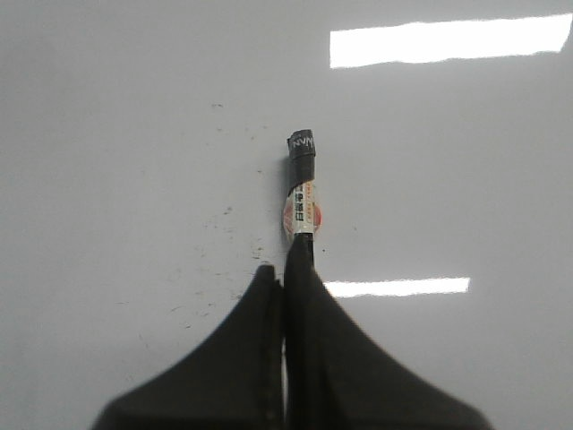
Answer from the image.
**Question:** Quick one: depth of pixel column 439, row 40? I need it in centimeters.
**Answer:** About 38.8 centimeters from the camera.

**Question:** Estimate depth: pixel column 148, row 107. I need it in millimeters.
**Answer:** The depth is 373 millimeters.

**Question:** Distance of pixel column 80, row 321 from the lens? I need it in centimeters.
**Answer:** Maybe 33.0 centimeters.

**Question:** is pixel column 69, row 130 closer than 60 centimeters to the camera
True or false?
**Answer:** True

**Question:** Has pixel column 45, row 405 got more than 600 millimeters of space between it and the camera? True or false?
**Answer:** False

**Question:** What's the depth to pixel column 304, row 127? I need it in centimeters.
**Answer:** Roughly 36.9 centimeters from the viewpoint.

